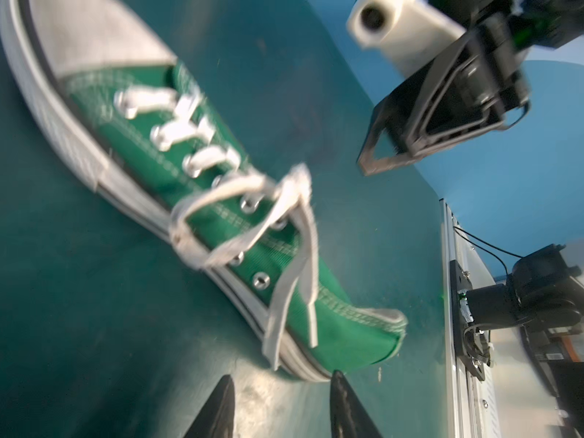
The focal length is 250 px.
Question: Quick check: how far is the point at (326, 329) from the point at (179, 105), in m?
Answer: around 0.132m

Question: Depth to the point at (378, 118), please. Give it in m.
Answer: around 0.230m

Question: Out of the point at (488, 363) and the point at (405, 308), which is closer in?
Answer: the point at (405, 308)

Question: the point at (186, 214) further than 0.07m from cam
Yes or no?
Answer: yes

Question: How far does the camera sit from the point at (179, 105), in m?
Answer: around 0.125m

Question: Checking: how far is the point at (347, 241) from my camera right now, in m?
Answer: around 0.258m

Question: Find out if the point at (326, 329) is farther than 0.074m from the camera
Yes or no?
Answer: yes

